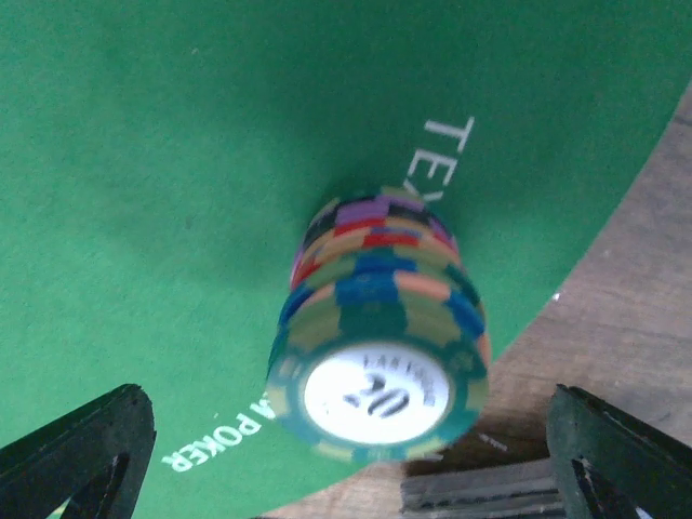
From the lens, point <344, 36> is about 3.3 in away.
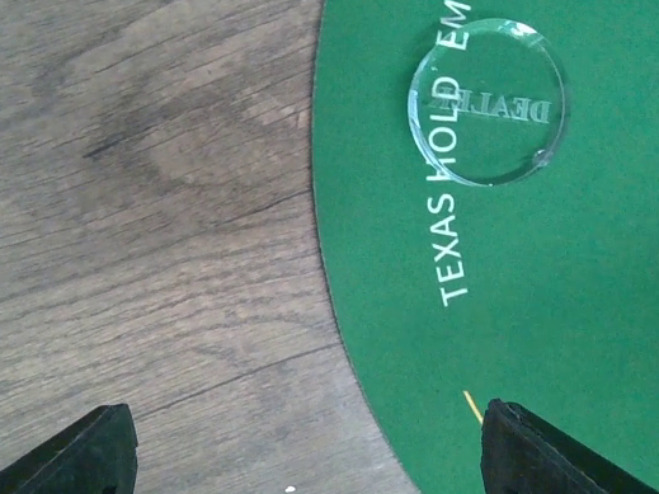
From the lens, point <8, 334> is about 6.9 in away.
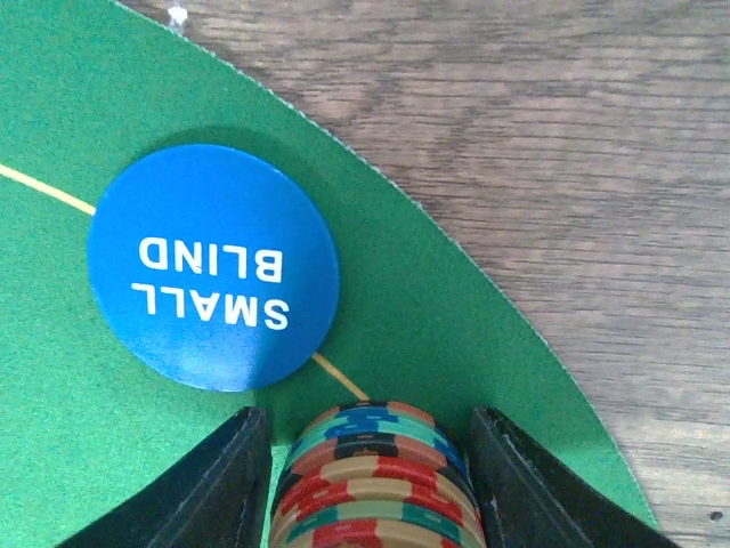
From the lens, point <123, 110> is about 3.2 in away.
